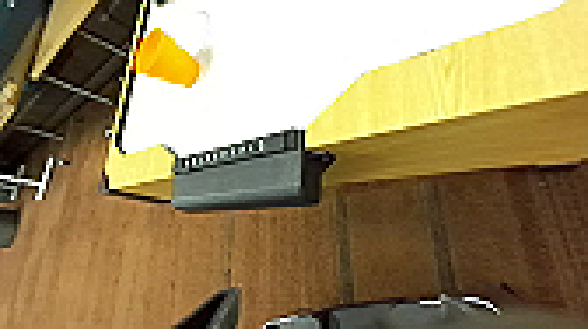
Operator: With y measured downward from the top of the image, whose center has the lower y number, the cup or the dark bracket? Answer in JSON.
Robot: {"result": "the cup"}
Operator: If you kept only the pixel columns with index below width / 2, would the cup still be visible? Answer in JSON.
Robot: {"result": "yes"}
